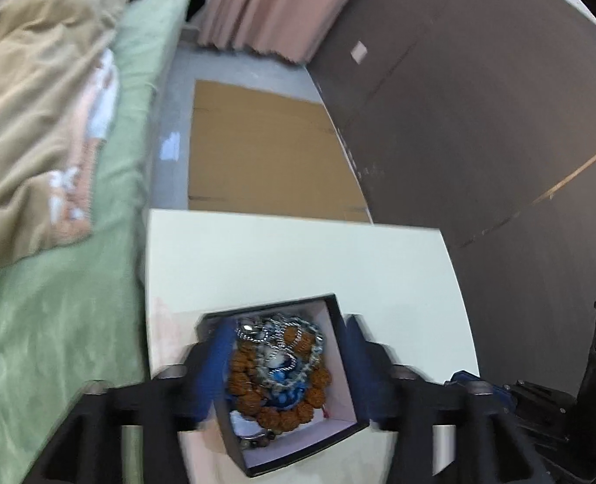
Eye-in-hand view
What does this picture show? A gripper is positioned over an open dark-edged box of beaded jewelry on a white tabletop, with a bed on the left and a flat brown cardboard piece on the floor beyond.
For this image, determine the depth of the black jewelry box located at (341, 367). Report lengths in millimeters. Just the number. 197
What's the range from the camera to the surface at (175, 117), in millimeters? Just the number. 851
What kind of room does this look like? A bedroom
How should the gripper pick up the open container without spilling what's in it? Grip it gently by its opposite side walls and keep it level while lifting.
